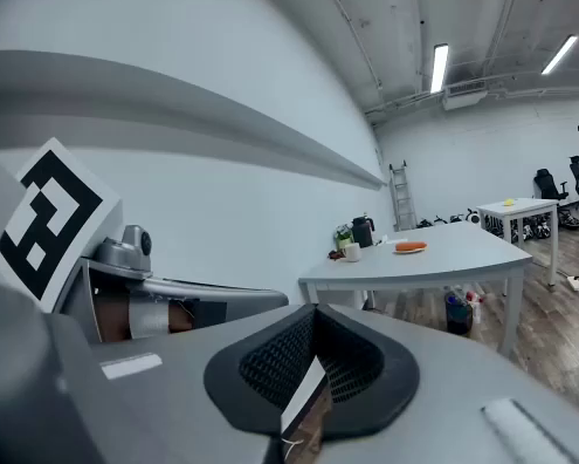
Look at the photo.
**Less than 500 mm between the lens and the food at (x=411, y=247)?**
No.

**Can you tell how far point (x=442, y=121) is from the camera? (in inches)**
102.2 in.

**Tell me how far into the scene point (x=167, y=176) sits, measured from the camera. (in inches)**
19.4 in.

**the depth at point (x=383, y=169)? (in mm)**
3604 mm.

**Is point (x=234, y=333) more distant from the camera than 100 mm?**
No.

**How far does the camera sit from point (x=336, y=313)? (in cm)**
9.5 cm.

